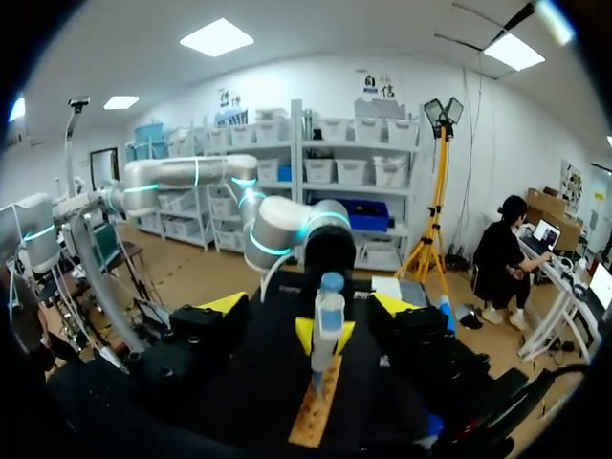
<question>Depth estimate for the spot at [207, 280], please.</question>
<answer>about 1964 millimeters</answer>
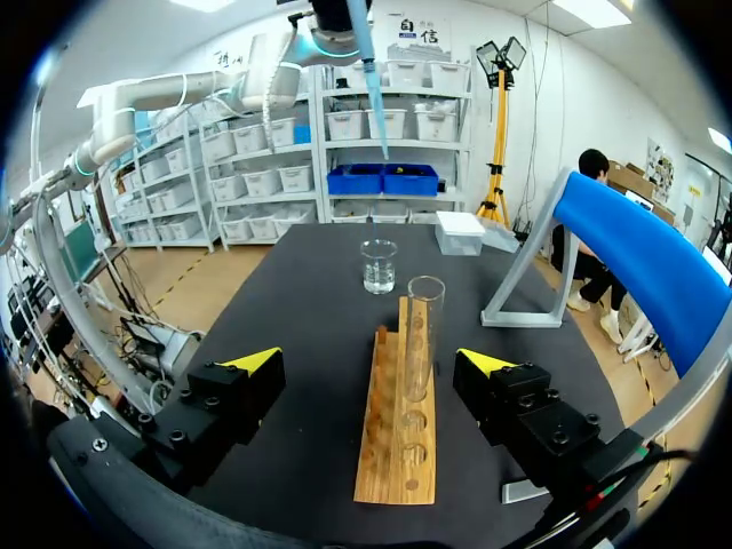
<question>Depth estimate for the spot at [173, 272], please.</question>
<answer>about 1932 millimeters</answer>
